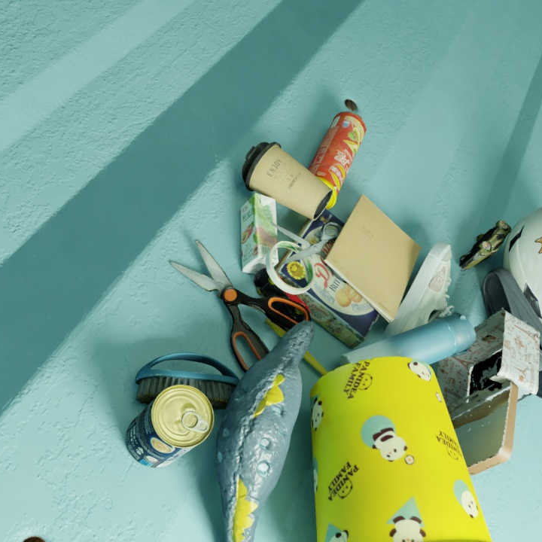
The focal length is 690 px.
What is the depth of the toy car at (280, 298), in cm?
106.5
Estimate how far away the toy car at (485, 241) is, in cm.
137.4
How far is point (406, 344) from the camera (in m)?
1.052
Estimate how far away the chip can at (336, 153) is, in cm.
126.1
